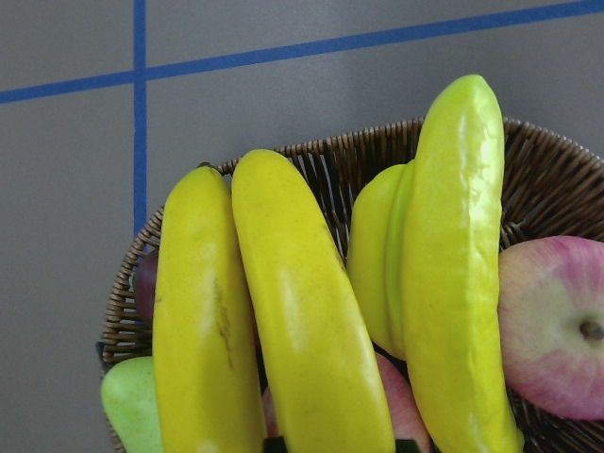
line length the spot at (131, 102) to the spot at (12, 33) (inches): 5
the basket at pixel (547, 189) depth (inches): 10
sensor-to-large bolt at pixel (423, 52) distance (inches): no large bolt in view
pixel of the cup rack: cup rack not visible
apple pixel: (557, 321)
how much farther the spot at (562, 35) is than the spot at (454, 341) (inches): 5
